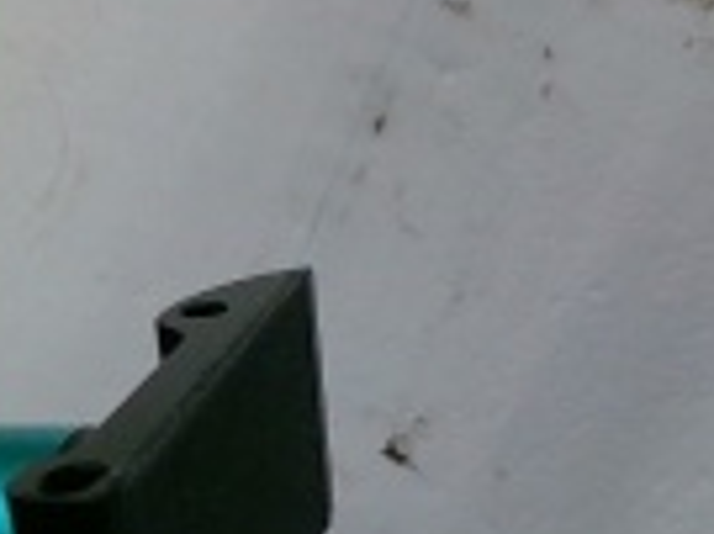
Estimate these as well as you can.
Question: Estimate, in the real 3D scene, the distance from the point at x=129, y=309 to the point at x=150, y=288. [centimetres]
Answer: 0.7 centimetres

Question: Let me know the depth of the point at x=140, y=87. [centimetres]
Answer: 28.7 centimetres

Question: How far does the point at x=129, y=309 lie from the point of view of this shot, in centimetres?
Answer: 29.0 centimetres

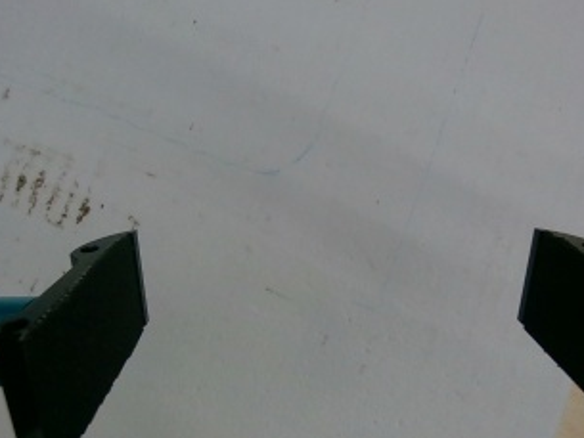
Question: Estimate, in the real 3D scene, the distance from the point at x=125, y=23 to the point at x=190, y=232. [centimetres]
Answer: 14.6 centimetres

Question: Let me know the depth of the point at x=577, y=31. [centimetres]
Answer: 27.1 centimetres

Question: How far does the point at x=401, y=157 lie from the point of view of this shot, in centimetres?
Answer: 26.0 centimetres

